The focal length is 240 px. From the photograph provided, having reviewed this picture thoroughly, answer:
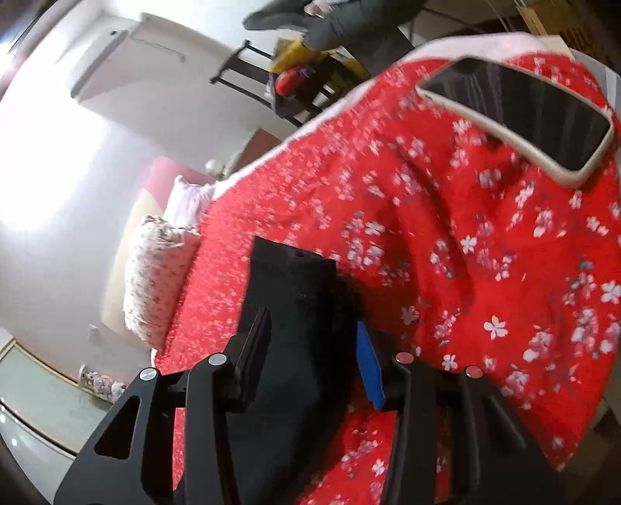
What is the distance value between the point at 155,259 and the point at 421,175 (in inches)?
48.48

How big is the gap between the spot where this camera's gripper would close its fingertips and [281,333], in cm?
3.5

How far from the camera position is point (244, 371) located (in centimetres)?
7.0

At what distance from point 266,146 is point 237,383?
184.6 cm

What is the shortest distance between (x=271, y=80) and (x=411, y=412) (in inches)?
64.44

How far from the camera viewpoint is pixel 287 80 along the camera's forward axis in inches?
44.41

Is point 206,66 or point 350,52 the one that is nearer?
point 350,52

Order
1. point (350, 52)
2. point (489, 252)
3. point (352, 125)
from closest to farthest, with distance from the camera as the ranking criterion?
point (489, 252), point (352, 125), point (350, 52)

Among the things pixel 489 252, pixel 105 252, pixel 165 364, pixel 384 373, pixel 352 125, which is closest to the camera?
pixel 384 373

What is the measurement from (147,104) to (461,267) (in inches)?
94.75

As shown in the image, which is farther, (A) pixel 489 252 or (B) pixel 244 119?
(B) pixel 244 119

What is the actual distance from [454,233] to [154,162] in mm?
2135

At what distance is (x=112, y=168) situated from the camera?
1393 millimetres

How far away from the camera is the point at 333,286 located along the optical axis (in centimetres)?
14.0

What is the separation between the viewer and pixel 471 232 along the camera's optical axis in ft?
0.337

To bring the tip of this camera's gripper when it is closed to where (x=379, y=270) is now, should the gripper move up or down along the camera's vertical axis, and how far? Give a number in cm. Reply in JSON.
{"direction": "up", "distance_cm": 2.5}

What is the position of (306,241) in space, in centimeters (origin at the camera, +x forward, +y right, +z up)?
(22.5, -0.5, 0.9)

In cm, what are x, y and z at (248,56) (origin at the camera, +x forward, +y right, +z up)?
(138.8, -50.2, 154.7)

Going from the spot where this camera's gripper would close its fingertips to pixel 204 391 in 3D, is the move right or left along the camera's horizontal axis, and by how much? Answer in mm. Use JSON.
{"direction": "left", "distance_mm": 32}

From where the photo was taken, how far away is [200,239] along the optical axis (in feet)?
3.752

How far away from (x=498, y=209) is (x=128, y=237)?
2082 mm

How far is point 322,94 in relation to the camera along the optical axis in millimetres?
1503

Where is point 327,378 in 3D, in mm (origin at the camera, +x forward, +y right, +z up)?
(125, 9, -73)

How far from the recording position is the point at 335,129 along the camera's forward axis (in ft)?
0.998

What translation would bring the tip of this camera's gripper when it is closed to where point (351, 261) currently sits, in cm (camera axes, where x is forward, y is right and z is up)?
(2.7, 2.5, 3.0)

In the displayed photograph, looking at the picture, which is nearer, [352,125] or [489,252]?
[489,252]

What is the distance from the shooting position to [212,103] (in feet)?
5.623
